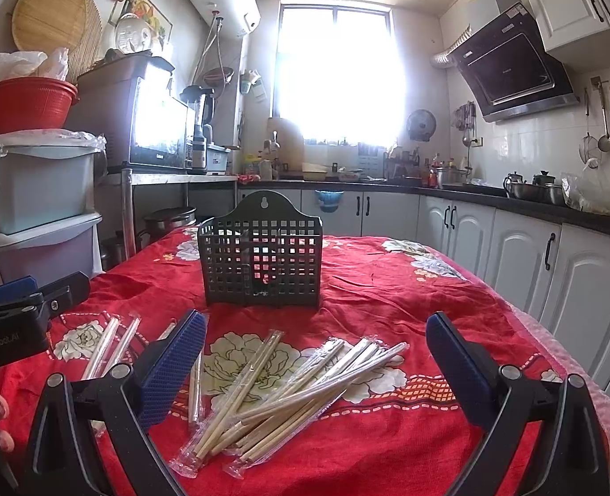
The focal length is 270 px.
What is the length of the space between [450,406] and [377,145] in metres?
2.35

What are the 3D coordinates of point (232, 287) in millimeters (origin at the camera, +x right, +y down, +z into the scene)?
(-107, 59, 389)

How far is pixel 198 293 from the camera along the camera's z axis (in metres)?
0.42

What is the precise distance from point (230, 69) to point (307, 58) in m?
0.84

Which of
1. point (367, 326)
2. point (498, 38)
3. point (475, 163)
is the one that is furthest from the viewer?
point (475, 163)

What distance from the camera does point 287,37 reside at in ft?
6.84

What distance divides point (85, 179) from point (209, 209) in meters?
1.33

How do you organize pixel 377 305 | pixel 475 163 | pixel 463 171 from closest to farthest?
pixel 377 305 < pixel 463 171 < pixel 475 163

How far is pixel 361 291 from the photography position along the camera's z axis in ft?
1.37

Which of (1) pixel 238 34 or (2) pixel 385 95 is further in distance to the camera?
(2) pixel 385 95

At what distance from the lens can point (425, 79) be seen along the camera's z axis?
2058 mm

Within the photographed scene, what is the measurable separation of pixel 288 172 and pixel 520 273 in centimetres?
186.4

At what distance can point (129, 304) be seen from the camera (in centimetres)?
35.5

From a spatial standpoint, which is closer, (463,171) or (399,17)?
(463,171)

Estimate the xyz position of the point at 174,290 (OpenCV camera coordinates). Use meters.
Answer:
(-0.225, 0.074, 0.427)

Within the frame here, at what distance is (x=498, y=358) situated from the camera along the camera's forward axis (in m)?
0.23

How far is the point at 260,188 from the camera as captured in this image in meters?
1.78

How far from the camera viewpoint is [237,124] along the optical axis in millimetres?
1991

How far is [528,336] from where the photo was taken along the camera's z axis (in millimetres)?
271

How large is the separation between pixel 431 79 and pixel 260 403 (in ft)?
9.32

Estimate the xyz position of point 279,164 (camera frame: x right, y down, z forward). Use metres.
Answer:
(-0.217, -0.687, 2.168)

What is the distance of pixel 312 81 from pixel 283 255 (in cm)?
237.8

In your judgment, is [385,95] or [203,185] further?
[385,95]
